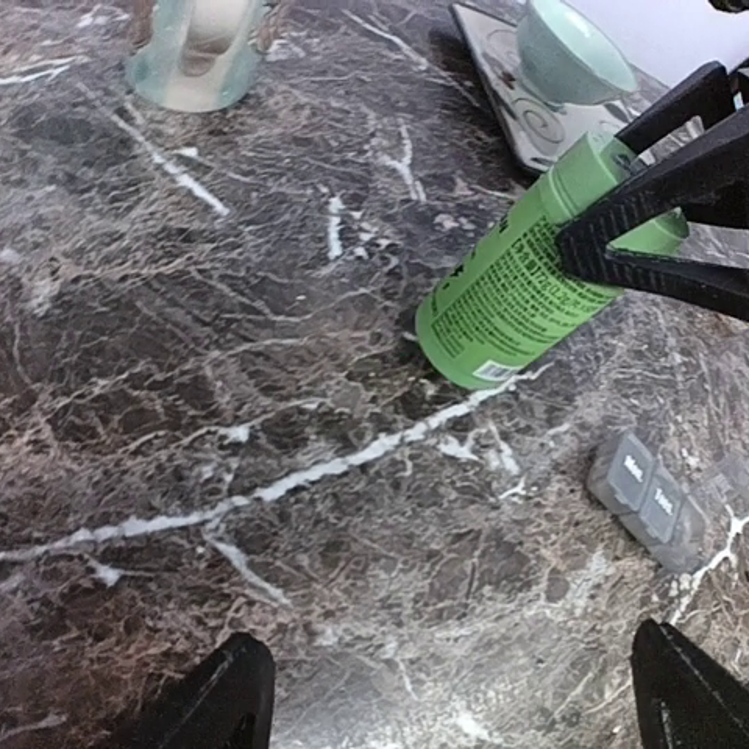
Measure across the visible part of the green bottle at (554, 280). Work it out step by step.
Physical size ≈ 4.6 cm
Edge pixels: (498, 223), (590, 316)
Size in the image = √((590 - 498)² + (316 - 223)²) = 131 px
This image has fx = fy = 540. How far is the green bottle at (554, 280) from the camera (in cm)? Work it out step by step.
Depth = focal length · physical size / size in the image = 540 · 4.6 / 131 = 19.0 cm
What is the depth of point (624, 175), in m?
0.15
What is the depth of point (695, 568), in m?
0.30
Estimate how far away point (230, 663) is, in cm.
7.6
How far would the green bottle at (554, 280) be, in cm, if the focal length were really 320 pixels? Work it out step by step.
Depth = focal length · physical size / size in the image = 320 · 4.6 / 131 = 11.2 cm
